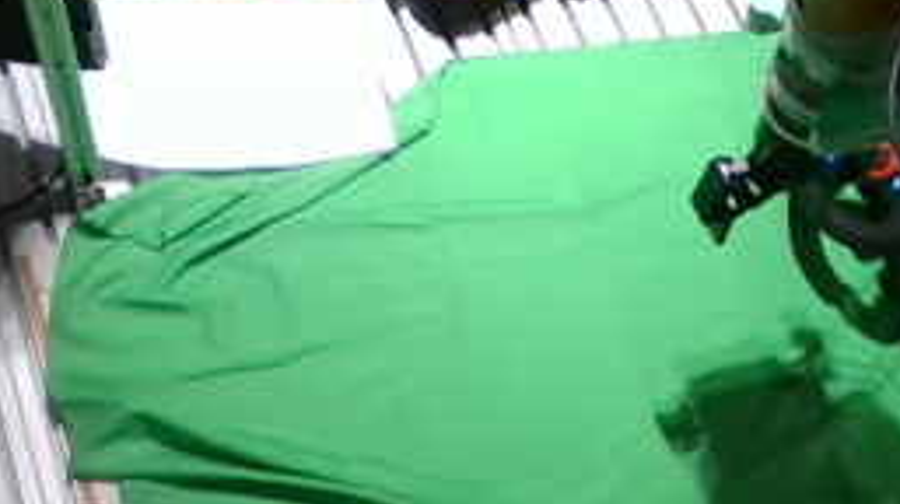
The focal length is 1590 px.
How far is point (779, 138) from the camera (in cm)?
119.5
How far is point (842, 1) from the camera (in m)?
1.021
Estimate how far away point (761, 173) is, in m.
1.237
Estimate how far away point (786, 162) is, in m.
1.209
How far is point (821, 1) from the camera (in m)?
1.039
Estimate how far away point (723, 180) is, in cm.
123.0
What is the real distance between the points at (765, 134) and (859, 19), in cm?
19.0
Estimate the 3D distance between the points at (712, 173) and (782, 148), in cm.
6.6
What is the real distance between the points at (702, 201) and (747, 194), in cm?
3.7
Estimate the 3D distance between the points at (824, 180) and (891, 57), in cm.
20.6
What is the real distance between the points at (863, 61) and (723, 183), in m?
0.185
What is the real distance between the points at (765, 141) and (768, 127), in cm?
1.4
